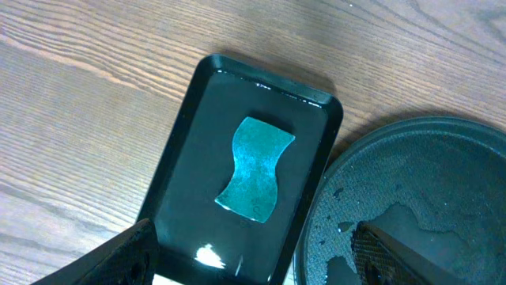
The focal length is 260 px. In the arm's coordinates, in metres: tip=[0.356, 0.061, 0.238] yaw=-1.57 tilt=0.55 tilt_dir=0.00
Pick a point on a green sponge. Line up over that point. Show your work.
Green sponge: at (261, 142)
Where the gripper would land: (252, 186)
Offset right in the picture: about 0.010 m
Offset up in the picture: about 0.055 m
Picture right, in the arm's axes = (cos(yaw), sin(yaw)) = (cos(-1.57), sin(-1.57)) = (0.001, -1.000)
Picture up, in the arm's axes = (-sin(yaw), cos(yaw)) = (1.000, 0.001)
Move = offset right * picture right + offset up * picture up = 0.010 * (0.001, -1.000) + 0.055 * (1.000, 0.001) = (0.055, -0.010) m
New position = tip + move = (0.356, 0.061) + (0.055, -0.010) = (0.411, 0.051) m
Length of the move = sqrt(0.055^2 + (-0.010)^2) = 0.056 m
Lined up already (within 0.02 m)? 0.056 >= 0.02, so no
